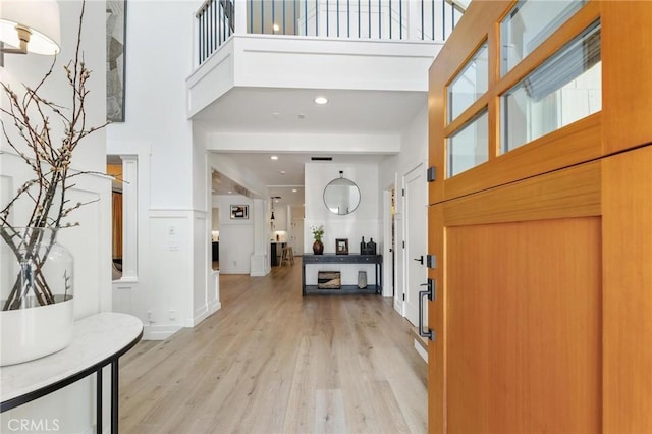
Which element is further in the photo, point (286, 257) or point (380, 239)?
point (286, 257)

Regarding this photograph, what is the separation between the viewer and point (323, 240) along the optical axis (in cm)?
608

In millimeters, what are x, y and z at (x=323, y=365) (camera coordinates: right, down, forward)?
(-23, 1329, 2723)

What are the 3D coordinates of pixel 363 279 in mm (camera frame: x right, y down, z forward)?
(708, 1193, 5785)

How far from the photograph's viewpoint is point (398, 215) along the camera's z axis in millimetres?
4469

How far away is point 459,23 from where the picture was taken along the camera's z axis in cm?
121

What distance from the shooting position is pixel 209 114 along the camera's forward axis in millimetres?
3674

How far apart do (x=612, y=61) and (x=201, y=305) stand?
444 cm

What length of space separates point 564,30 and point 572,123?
235 mm

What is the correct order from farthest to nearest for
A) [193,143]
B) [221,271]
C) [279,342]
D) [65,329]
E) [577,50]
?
1. [221,271]
2. [193,143]
3. [279,342]
4. [65,329]
5. [577,50]

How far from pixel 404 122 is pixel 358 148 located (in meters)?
0.78

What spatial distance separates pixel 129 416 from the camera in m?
2.00

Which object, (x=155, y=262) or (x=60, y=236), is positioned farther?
(x=155, y=262)

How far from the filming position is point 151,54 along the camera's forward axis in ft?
12.6

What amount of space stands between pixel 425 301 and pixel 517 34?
9.38 feet

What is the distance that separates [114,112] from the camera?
382 centimetres

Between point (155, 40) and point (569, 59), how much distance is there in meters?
4.53

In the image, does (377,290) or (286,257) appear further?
(286,257)

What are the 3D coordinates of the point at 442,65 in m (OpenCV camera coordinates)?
(0.52, -0.68, 1.37)

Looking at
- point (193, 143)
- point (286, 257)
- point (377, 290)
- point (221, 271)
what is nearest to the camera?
point (193, 143)

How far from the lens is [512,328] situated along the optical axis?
863mm

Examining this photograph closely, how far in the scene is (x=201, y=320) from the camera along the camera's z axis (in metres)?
4.03

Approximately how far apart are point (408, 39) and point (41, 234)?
10.4 ft
